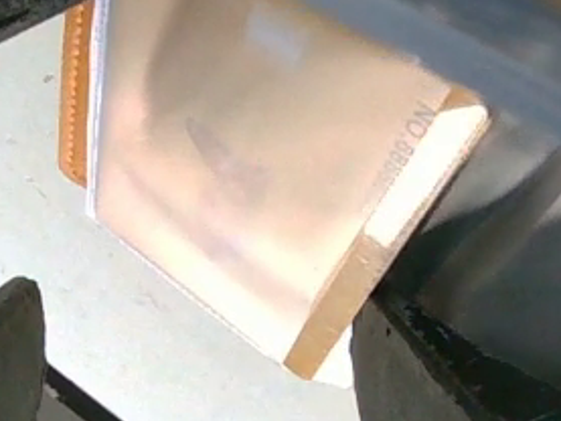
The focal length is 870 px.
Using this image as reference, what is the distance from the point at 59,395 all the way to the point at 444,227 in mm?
225

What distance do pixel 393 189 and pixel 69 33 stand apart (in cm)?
7.0

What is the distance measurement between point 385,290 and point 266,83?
38mm

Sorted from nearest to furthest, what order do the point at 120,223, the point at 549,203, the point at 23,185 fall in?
1. the point at 549,203
2. the point at 120,223
3. the point at 23,185

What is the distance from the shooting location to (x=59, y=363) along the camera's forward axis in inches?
11.73

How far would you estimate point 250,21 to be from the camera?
4.49 inches

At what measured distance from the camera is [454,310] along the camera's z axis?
0.149 m

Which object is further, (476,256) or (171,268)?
(171,268)

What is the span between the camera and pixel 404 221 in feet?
0.399

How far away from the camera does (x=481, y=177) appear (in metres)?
0.126

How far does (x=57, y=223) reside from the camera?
0.221 metres

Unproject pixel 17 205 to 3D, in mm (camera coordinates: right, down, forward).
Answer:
(-70, -1, 227)

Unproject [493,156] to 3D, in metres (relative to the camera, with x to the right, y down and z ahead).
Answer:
(0.029, -0.007, 0.122)

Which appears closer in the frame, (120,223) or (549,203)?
(549,203)

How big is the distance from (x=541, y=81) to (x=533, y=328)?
0.053 metres

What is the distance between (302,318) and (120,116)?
0.151 feet

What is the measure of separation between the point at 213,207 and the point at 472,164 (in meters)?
0.043

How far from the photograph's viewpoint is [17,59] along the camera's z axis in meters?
0.177

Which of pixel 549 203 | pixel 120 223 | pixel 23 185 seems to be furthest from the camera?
pixel 23 185

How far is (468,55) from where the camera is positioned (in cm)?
10.2

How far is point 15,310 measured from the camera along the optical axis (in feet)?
0.396

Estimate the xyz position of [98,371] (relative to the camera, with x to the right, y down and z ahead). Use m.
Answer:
(-0.060, 0.053, 0.283)
